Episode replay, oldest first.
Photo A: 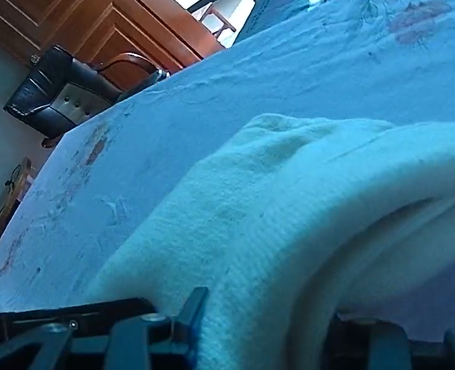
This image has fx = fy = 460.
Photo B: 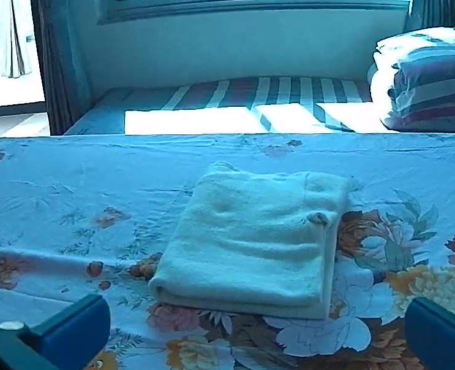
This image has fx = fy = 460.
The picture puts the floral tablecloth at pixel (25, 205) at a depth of 72.0 centimetres.
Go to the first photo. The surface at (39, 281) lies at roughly 69.3 centimetres from the camera.
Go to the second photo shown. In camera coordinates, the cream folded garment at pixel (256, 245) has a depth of 52.0 centimetres.
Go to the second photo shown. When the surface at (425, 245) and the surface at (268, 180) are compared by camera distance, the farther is the surface at (268, 180).
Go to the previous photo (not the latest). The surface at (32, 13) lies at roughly 235.3 centimetres from the camera.
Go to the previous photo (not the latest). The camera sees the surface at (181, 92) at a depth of 68.4 centimetres.
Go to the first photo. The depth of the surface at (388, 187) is 11.4 centimetres.
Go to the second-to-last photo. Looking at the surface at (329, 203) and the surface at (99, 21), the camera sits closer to the surface at (329, 203).
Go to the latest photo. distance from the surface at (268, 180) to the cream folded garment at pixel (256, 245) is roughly 14.8 centimetres
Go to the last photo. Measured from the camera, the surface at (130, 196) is 72.5 centimetres away.
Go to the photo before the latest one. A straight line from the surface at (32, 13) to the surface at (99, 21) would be 43.1 centimetres long.
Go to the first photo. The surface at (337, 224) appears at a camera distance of 11.2 centimetres.
